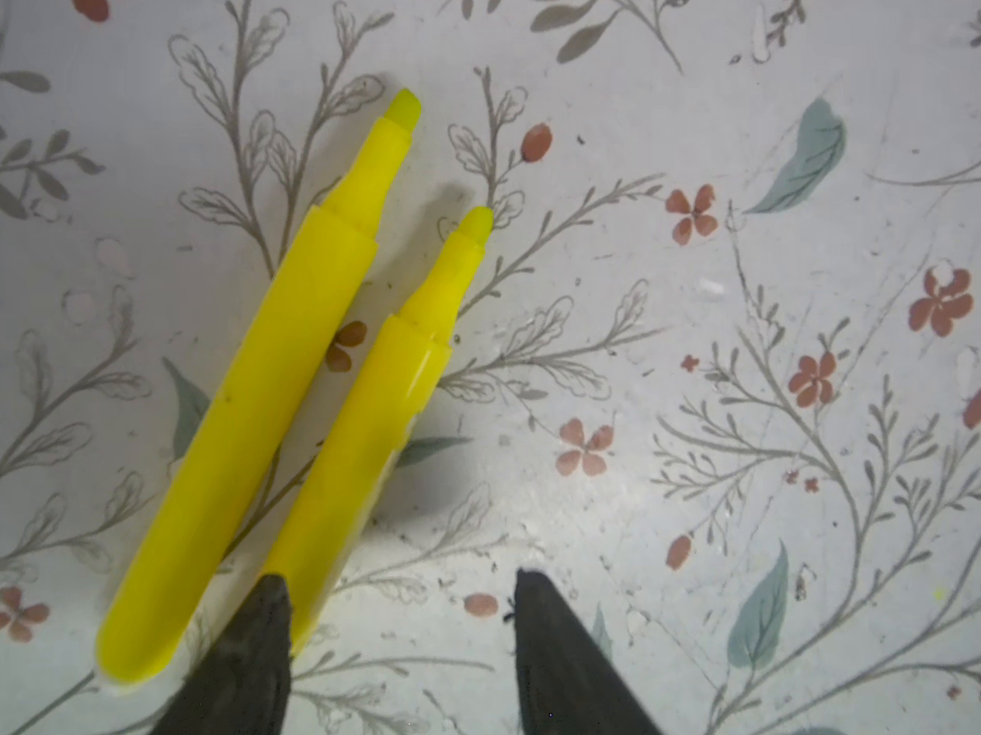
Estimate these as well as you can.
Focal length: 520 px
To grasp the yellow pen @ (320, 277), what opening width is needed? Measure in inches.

0.6 in.

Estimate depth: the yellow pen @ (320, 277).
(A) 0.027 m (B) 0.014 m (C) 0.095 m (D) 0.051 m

(C) 0.095 m

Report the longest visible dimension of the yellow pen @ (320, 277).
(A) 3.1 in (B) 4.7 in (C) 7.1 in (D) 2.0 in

(B) 4.7 in

